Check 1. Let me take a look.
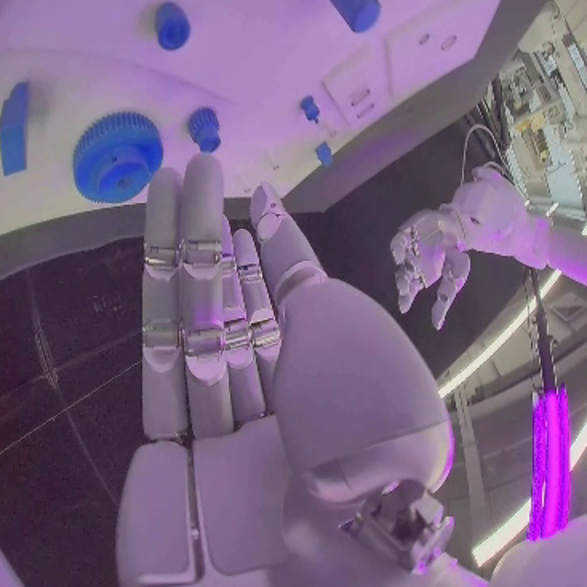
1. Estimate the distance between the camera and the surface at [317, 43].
110 mm
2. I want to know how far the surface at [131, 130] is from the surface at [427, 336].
1429 mm
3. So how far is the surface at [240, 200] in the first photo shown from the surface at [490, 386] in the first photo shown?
3961 mm
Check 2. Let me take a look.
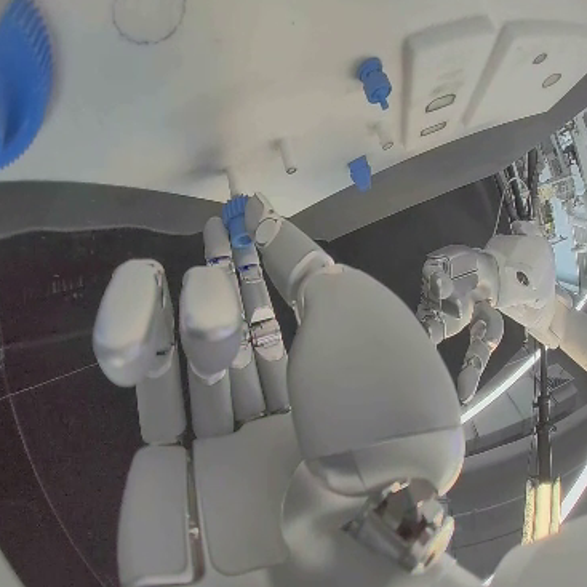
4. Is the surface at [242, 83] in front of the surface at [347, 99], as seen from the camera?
Yes
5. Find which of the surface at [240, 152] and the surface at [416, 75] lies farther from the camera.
The surface at [240, 152]
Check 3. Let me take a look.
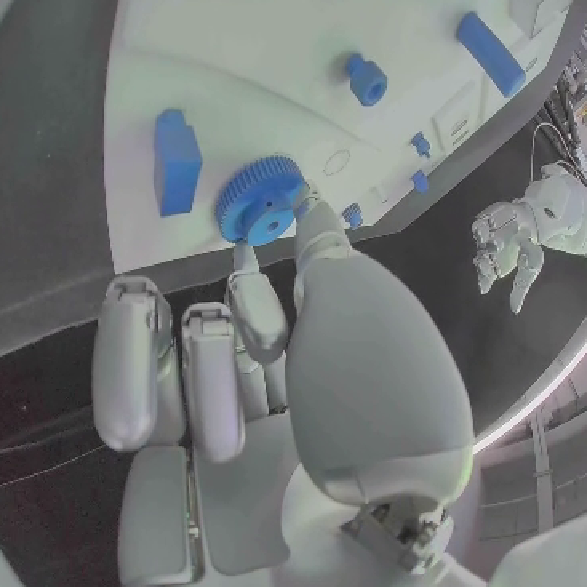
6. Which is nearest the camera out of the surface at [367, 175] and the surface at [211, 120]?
The surface at [211, 120]
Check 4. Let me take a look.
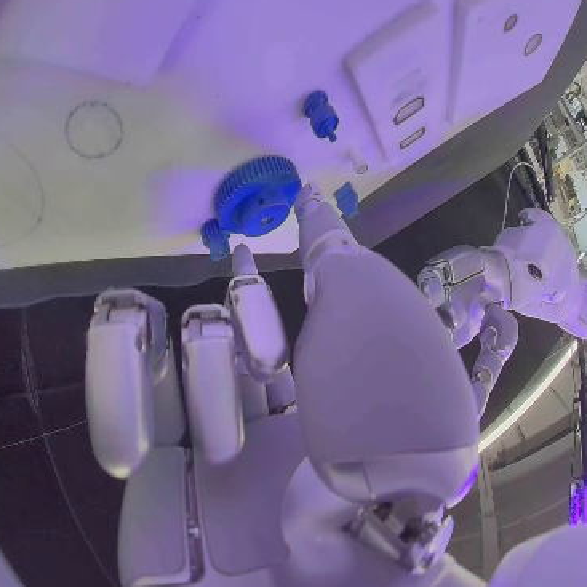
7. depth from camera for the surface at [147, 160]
79 mm
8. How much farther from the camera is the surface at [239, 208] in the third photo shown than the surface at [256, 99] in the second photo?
24 mm
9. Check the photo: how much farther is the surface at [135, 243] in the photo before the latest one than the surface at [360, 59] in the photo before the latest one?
43 mm
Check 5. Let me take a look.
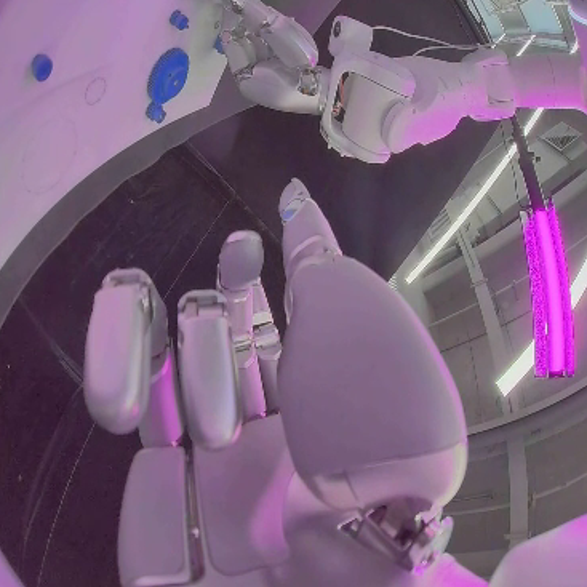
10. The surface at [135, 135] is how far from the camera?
212 mm
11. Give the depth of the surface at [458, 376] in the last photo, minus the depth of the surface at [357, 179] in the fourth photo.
1940 mm
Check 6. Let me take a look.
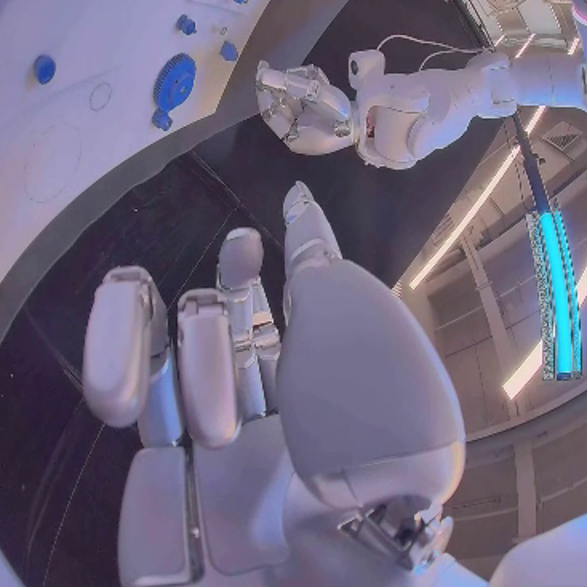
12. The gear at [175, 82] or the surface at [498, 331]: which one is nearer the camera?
The gear at [175, 82]
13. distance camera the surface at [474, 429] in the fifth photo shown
1227 mm
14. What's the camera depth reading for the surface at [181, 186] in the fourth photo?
105 mm
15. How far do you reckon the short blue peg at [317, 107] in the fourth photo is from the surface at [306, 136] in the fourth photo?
26 mm
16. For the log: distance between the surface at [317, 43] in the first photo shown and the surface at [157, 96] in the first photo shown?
108 mm
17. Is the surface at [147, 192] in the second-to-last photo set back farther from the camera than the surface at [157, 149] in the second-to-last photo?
Yes
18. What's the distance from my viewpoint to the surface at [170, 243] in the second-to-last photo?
710 mm
